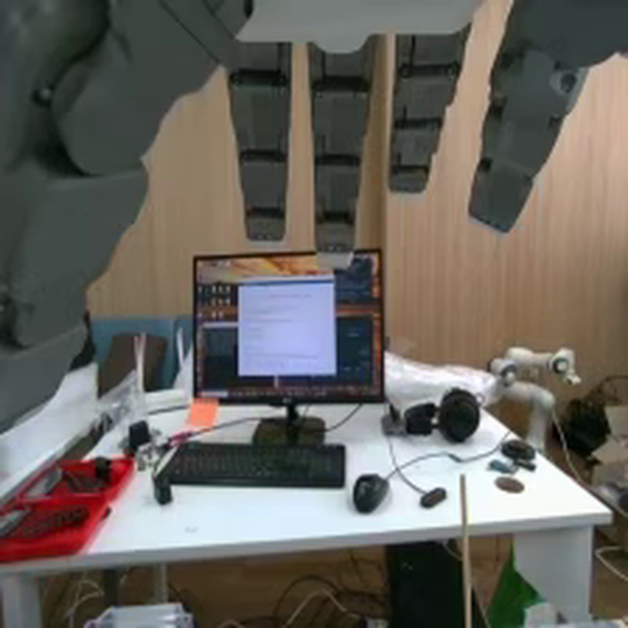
Point x=102, y=489 from point x=500, y=567, distance? Report lengths in millimeters. Return JSON. Answer: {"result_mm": 1661}
Give me the depth of point x=102, y=489. Report lengths in millimeters. Return JSON. Answer: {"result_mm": 840}
Would point x=21, y=578 be farther from the viewpoint than point x=368, y=377? Return JSON. Answer: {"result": false}
What's the distance from my viewpoint to point x=500, y=567? Report lengths in millimeters. Return JSON. Answer: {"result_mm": 1710}
Is point x=379, y=492 further away from the camera than point x=74, y=606? Return JSON. Answer: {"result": false}
Give me the range from the camera to point x=567, y=407. Report lengths in millimeters. Return JSON. Answer: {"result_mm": 2823}
Tell me the distance between point x=567, y=407 and point x=368, y=377. Report lengths in millimeters. Return JSON. Answer: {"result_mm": 2502}
How far is point x=379, y=492 away from point x=21, y=578? Report lengths in millimeters. Return JSON. Answer: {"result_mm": 663}
